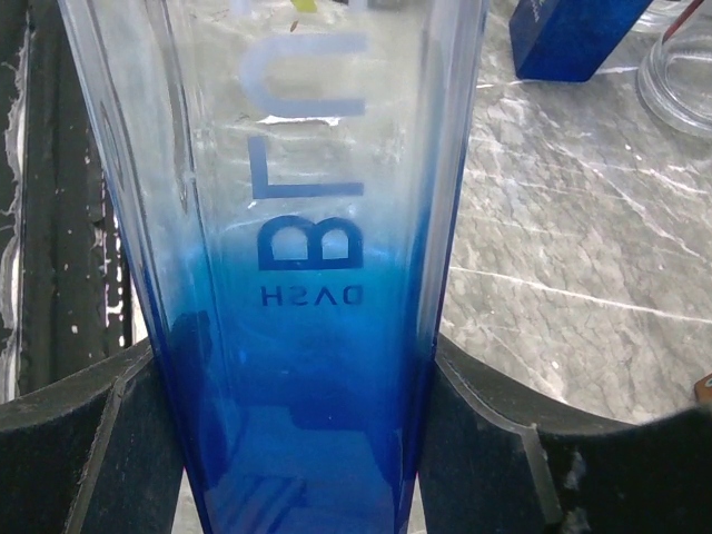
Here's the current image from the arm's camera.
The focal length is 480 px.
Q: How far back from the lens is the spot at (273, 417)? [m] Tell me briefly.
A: About 0.097 m.
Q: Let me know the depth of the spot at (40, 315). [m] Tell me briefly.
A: 0.277 m.
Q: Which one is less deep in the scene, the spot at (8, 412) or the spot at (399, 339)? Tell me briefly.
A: Closer: the spot at (8, 412)
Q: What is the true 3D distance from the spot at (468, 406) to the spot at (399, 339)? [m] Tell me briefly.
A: 0.019 m
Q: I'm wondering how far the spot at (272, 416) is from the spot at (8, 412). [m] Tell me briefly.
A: Around 0.046 m, point to point.
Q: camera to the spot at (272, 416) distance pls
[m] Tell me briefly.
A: It's roughly 0.097 m from the lens.
